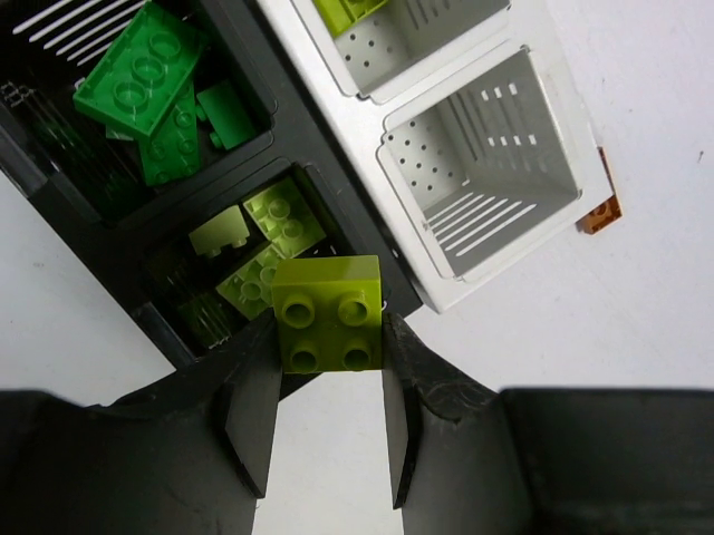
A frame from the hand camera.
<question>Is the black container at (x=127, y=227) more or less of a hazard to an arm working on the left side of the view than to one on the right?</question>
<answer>More.</answer>
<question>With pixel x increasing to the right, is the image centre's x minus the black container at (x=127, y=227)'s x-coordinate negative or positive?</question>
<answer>Positive.</answer>
